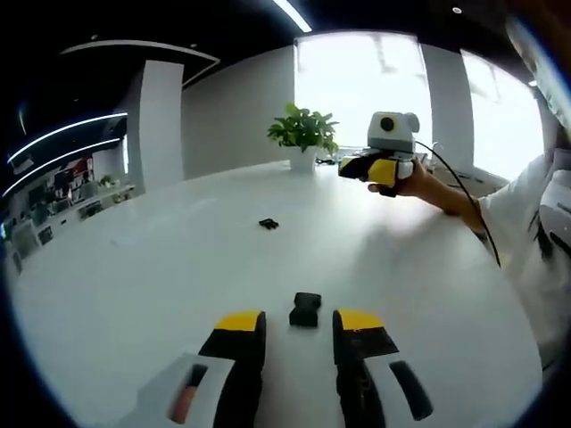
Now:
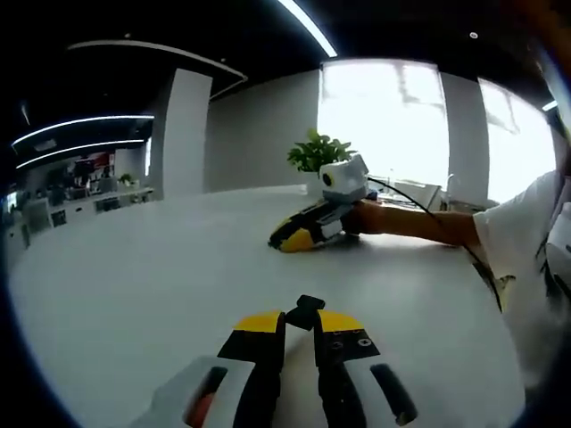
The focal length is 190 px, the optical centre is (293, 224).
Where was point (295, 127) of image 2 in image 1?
[272, 105]
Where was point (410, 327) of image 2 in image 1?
[429, 300]
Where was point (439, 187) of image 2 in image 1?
[425, 155]
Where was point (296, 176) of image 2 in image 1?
[277, 153]
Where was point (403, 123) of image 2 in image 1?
[383, 93]
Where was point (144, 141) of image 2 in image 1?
[119, 139]
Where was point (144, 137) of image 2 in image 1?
[120, 135]
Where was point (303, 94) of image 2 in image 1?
[278, 71]
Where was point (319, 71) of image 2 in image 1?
[294, 47]
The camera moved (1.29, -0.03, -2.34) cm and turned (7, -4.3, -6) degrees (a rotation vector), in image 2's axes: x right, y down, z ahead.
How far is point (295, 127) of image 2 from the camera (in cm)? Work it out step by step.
In image 1: (272, 105)
Lens distortion: too large to triangulate
Estimated depth ≈ 240.3 cm
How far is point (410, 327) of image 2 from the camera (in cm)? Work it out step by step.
In image 1: (429, 300)
Lens distortion: too large to triangulate
Estimated depth ≈ 13.3 cm
